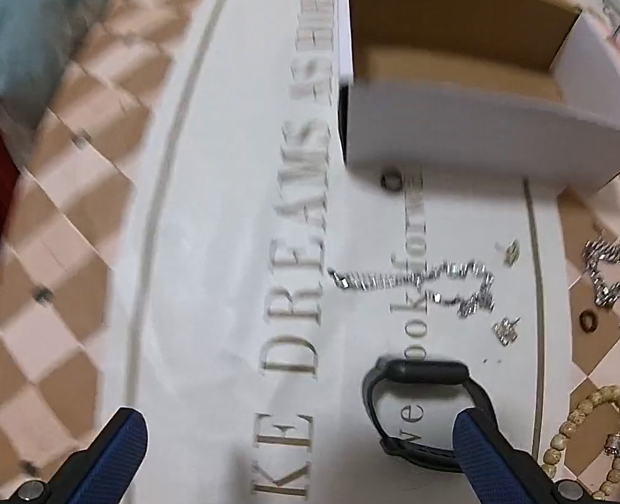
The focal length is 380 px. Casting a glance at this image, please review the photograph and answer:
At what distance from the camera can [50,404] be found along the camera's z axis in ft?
0.572

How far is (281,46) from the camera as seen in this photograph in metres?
0.251

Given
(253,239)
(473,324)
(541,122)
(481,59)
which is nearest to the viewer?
(541,122)

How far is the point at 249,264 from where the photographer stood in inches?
7.70

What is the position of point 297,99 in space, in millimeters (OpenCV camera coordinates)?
(-8, -100, 231)

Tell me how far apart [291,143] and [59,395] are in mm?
208

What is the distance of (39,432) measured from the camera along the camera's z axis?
16.8 centimetres

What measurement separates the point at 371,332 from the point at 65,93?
31.6 centimetres

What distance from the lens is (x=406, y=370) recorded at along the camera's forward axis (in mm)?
163

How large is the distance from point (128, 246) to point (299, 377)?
125 millimetres

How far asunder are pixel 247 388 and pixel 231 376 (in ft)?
0.034

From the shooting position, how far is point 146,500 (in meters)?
0.155

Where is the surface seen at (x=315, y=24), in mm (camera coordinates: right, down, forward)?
(6, -182, 258)

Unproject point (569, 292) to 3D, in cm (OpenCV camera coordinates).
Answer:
(15.2, 1.8, 18.1)

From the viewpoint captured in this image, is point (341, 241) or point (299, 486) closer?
point (299, 486)

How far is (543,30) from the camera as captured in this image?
0.656 ft

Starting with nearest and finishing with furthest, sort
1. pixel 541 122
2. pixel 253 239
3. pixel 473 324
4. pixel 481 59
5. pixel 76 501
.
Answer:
pixel 76 501 < pixel 541 122 < pixel 473 324 < pixel 253 239 < pixel 481 59

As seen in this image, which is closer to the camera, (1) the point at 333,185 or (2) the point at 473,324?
(2) the point at 473,324

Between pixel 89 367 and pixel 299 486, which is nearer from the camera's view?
pixel 299 486

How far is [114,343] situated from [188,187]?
10.1 cm

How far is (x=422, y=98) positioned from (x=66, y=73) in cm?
31.6

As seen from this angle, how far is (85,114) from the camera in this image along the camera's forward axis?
24.5cm

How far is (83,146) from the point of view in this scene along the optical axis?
23.4 cm
